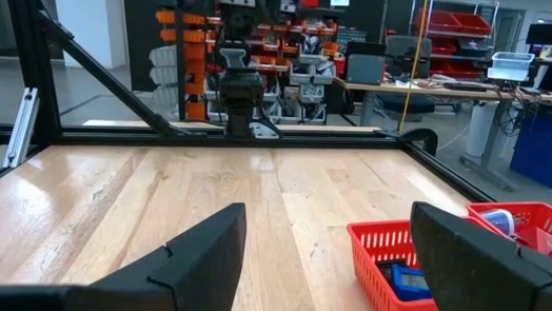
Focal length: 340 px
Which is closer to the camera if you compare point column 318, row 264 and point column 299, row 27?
point column 318, row 264

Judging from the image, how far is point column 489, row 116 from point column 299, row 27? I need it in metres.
1.82

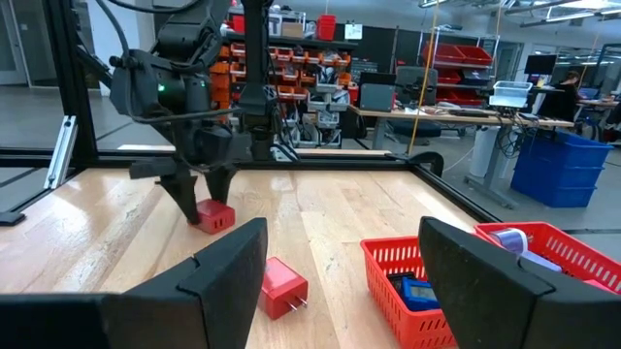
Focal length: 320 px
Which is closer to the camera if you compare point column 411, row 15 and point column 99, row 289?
point column 99, row 289

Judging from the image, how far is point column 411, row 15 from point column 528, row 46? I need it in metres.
1.82

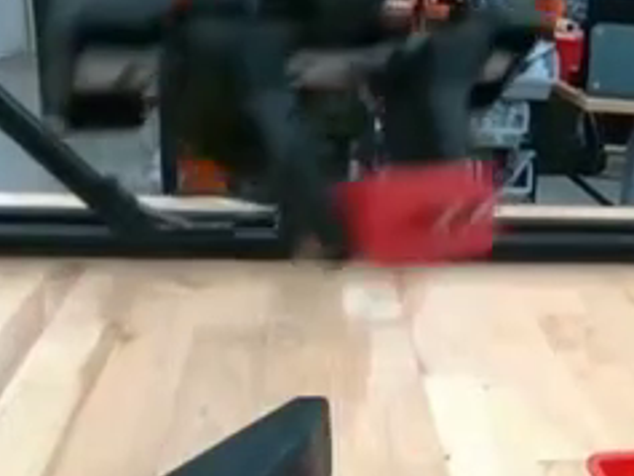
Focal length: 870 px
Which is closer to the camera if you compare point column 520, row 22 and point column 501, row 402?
point column 520, row 22

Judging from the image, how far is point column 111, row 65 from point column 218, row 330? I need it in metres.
0.34

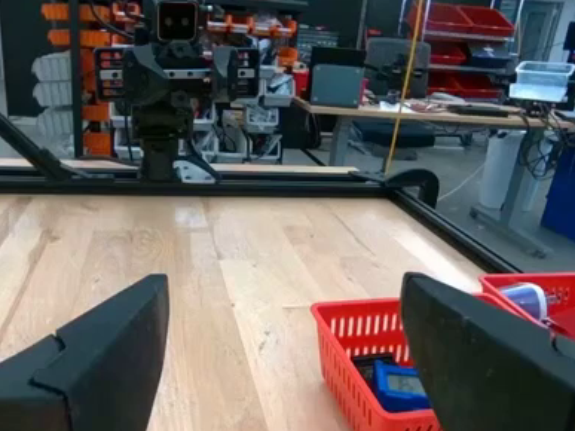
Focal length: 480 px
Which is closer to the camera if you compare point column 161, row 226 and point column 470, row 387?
point column 470, row 387

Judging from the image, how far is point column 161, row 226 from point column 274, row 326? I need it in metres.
0.25

